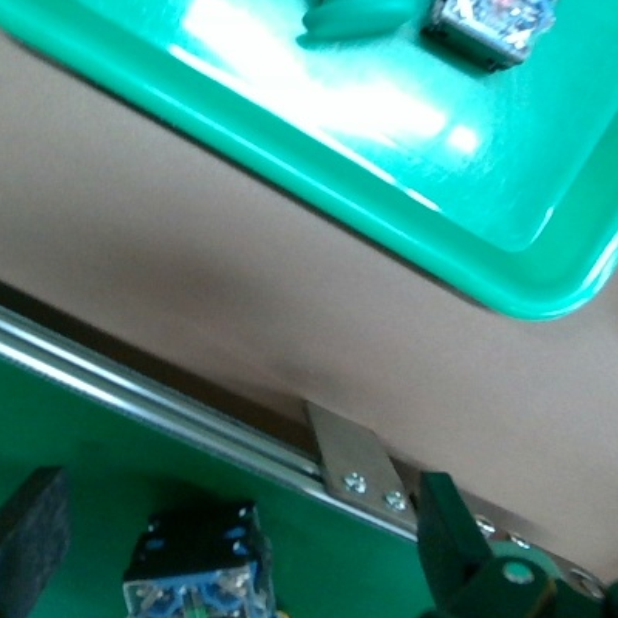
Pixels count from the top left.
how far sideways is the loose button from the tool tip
Left: 1.3 centimetres.
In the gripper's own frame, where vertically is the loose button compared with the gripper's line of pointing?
Down: 1.9 centimetres.
